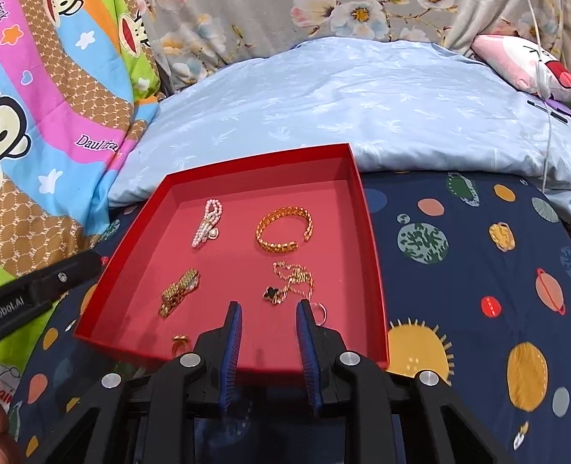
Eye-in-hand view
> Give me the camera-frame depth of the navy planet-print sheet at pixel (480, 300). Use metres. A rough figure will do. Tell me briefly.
About 0.17 m.
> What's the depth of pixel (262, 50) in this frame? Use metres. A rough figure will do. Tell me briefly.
Around 0.87 m.
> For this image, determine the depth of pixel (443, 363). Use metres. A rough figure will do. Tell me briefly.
Estimated at 0.14 m.
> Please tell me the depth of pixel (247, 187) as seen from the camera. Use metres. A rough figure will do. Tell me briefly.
Around 0.33 m.
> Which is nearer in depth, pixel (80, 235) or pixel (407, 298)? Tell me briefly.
The closer one is pixel (407, 298).
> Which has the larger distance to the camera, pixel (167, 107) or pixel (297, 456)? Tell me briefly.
Pixel (167, 107) is farther.
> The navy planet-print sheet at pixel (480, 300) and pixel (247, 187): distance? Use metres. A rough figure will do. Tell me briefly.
Just about 0.29 m.
